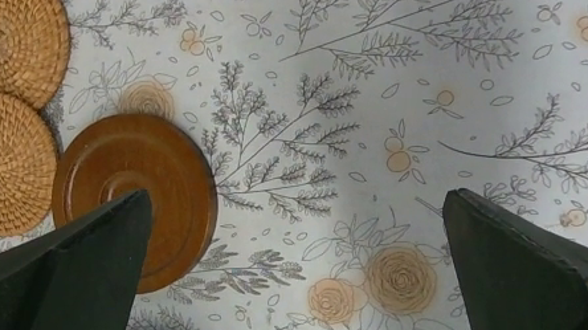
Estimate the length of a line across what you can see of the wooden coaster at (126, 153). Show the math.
True span ~ 10.9 cm
Edge pixels: (73, 140), (205, 249)
Span in the image = sqrt((205 - 73)**2 + (249 - 140)**2) = 171 px
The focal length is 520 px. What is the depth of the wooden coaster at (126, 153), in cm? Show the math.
Distance from the camera = focal length * true span / span in the image = 520 * 10.9 / 171 = 33.1 cm
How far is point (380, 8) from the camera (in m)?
0.286
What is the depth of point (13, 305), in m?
0.079
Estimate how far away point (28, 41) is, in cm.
33.7
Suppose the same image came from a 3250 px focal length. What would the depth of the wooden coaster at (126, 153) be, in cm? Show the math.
Distance from the camera = focal length * true span / span in the image = 3250 * 10.9 / 171 = 207.2 cm
